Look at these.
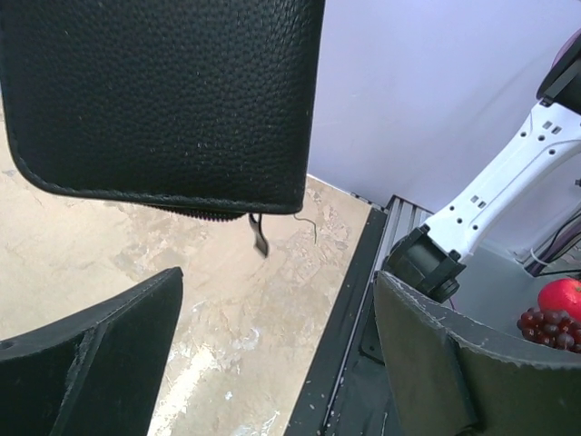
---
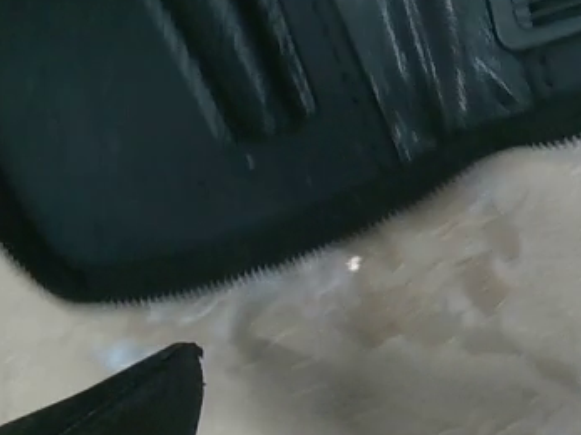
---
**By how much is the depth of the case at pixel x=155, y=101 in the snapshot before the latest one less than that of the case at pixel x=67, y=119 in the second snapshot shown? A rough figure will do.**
5cm

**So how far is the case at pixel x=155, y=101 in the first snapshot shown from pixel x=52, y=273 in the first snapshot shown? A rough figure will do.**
Approximately 42cm

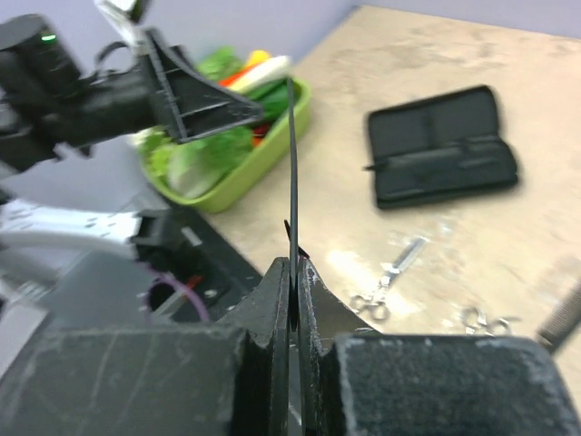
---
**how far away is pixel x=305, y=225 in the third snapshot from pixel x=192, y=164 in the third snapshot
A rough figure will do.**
Approximately 23cm

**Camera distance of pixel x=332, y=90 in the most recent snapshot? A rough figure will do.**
Approximately 81cm

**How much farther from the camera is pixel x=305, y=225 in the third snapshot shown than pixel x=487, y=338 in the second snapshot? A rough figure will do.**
49cm

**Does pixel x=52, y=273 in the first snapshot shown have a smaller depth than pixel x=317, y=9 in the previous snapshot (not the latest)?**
No

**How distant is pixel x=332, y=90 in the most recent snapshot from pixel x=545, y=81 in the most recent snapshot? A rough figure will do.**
Approximately 41cm

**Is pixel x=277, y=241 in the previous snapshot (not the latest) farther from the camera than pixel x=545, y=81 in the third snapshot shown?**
No

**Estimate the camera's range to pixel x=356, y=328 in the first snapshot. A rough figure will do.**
Approximately 50cm

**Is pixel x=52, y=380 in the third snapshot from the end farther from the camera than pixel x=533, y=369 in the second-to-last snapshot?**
No

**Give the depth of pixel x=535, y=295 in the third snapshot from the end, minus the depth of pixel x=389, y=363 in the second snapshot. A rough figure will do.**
48cm

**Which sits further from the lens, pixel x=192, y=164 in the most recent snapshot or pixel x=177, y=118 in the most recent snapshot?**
Pixel x=192, y=164 in the most recent snapshot

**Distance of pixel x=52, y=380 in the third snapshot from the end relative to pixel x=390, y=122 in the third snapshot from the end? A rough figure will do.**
Approximately 68cm

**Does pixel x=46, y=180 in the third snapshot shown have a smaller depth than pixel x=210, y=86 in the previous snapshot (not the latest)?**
No

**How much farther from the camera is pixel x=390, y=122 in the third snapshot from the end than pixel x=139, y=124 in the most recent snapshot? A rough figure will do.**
31cm

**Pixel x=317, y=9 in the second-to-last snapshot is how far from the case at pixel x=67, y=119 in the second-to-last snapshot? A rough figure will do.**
Approximately 6cm

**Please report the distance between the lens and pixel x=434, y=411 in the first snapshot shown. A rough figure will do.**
Approximately 8cm

